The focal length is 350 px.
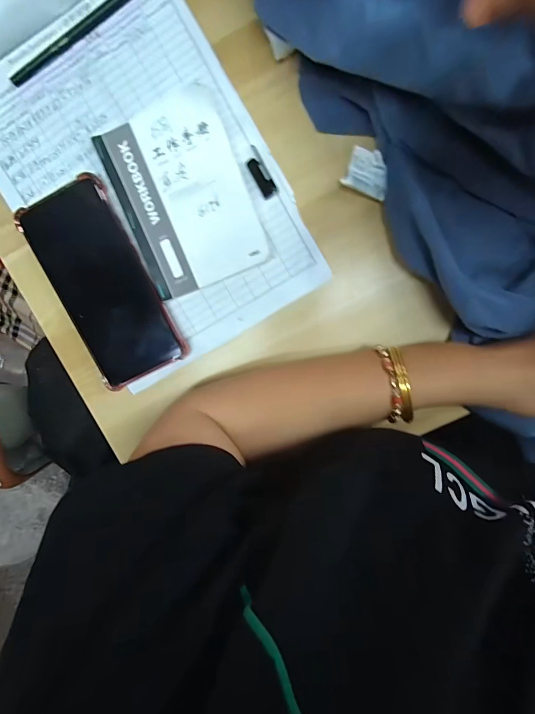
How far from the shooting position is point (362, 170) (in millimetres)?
280

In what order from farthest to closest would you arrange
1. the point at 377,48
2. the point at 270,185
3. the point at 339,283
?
the point at 339,283 → the point at 270,185 → the point at 377,48

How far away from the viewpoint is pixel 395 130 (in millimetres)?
253

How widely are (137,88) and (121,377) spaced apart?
0.771 ft

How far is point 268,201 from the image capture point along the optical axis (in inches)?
11.46

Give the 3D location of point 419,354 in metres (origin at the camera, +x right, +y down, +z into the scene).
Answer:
(0.116, -0.002, 0.270)

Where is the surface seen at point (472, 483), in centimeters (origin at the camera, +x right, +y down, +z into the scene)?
(13.2, 8.1, 22.7)

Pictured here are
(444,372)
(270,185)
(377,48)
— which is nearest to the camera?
(377,48)

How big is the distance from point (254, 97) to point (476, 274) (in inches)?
8.79

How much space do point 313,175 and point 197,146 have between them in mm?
97

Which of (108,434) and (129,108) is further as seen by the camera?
(108,434)

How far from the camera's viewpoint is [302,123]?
0.28 m

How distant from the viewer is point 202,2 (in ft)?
0.90

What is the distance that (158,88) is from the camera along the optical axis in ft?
0.92

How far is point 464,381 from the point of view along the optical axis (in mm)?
254

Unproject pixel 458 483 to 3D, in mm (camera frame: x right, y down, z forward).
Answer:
(117, 77, 216)

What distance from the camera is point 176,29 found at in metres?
0.27

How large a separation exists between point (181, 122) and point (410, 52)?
0.16 m

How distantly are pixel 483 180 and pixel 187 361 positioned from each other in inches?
10.59

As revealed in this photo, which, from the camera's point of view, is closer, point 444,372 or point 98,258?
point 444,372

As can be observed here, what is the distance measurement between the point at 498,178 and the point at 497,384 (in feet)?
0.50

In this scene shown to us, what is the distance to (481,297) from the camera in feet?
0.87
